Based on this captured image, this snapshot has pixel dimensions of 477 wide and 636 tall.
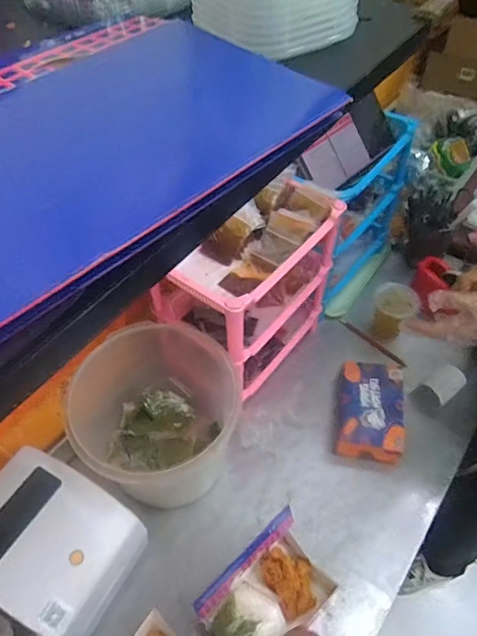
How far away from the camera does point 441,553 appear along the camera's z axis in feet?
4.342

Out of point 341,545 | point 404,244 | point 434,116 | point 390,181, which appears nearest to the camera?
point 341,545

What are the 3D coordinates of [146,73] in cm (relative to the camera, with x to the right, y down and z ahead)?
(-4.4, -11.8, 21.9)

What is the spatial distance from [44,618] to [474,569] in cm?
133.1

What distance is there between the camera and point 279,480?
808 mm

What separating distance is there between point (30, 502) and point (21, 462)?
6.8 centimetres

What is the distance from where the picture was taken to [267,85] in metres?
0.213

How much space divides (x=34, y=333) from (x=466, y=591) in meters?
1.638

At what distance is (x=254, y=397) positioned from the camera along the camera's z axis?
90.6 cm

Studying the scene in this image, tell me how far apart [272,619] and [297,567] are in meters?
0.076

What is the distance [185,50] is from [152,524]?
0.745 meters

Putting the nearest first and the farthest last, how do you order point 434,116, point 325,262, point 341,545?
point 341,545 → point 325,262 → point 434,116

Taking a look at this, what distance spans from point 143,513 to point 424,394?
1.876ft

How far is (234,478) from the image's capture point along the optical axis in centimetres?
80.9

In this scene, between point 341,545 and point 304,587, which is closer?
point 304,587

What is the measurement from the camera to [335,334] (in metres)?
1.029

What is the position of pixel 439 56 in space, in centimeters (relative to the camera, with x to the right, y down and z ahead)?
(61.5, -80.0, 138.4)

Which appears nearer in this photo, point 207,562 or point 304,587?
point 304,587

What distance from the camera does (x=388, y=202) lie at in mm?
1053

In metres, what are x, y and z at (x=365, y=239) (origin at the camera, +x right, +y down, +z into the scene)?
(0.305, -0.188, 1.084)

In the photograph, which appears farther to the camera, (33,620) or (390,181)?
(390,181)

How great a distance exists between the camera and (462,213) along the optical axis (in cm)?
104.4

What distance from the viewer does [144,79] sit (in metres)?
0.218
